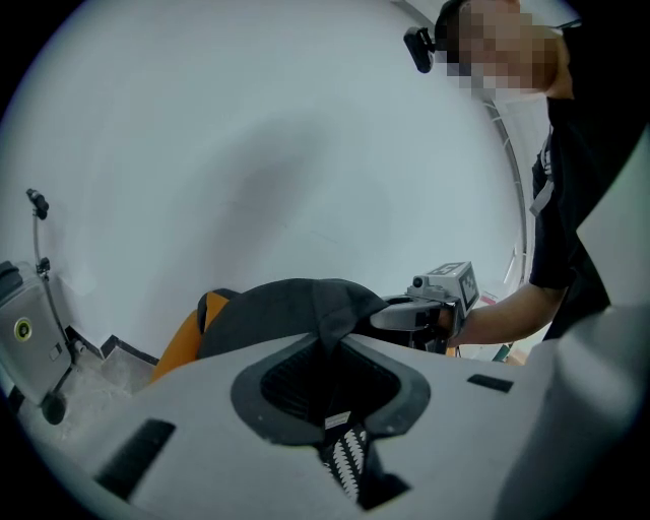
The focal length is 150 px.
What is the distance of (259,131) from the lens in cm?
37.1

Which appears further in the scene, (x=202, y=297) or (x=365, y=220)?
(x=365, y=220)

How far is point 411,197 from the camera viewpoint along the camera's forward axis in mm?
611

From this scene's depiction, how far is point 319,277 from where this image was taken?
1.835 ft

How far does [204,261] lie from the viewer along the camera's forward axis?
0.416 metres

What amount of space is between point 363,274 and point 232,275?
0.491m

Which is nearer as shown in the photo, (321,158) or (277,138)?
(277,138)

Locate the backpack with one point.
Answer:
(275, 314)

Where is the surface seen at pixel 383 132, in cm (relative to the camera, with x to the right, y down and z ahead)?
(23.3, -51.8, 49.6)

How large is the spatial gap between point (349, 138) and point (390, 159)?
0.192 metres

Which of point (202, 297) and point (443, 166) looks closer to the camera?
point (202, 297)

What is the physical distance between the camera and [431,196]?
0.645 meters

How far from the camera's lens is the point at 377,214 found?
57.9cm

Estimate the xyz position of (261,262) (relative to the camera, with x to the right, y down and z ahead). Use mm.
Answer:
(-212, 9, 482)

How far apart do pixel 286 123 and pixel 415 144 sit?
570mm

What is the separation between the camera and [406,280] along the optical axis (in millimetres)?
725

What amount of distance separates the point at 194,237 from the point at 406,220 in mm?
816

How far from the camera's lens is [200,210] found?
0.376 meters
